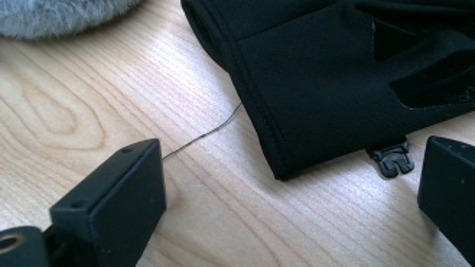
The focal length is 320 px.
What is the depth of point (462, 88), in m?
0.10
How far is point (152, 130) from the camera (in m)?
0.11
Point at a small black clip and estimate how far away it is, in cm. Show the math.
Pixel: (390, 156)
Edges: (386, 145), (397, 173)
Size in the image = sqrt((397 - 386)^2 + (173 - 145)^2) = 30 px
Physical size ≈ 1.0 cm
Depth = focal length * physical size / size in the image = 320 * 1.0 / 30 = 10.7 cm
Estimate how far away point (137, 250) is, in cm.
7.1
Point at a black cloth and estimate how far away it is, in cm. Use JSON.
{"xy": [368, 46], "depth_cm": 11.6}
